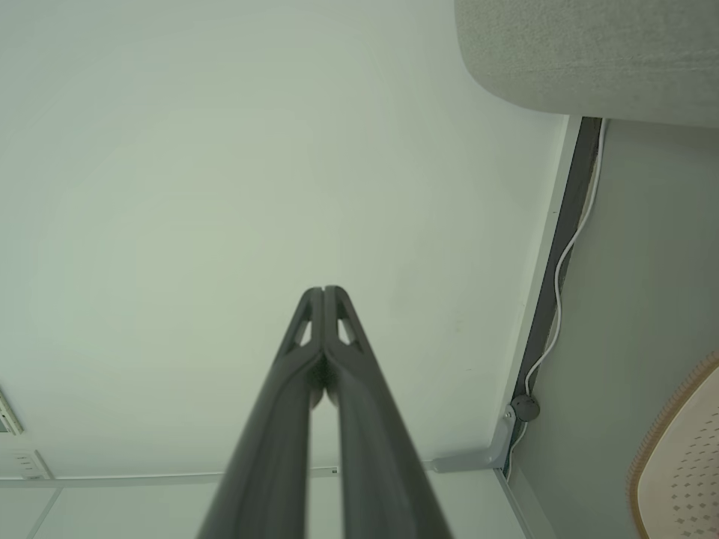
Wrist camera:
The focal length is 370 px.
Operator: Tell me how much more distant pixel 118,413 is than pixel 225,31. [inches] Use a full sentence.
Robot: The distance from the camera to pixel 118,413 exceeds that to pixel 225,31 by 10.4 inches.
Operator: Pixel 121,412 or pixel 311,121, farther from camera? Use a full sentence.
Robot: Of pixel 121,412 and pixel 311,121, the camera is farther from pixel 121,412.
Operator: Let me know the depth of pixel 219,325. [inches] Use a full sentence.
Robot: Pixel 219,325 appears at a camera distance of 26.7 inches.
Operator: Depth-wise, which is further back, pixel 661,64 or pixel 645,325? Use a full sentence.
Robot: Comparing pixel 661,64 with pixel 645,325, the object at greater depth is pixel 645,325.
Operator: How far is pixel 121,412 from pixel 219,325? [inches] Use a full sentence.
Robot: The distance separating pixel 121,412 and pixel 219,325 is roughly 12.8 inches.
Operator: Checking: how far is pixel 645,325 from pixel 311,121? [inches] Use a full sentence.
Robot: In the real scene, pixel 645,325 and pixel 311,121 are separated by 22.1 inches, point to point.
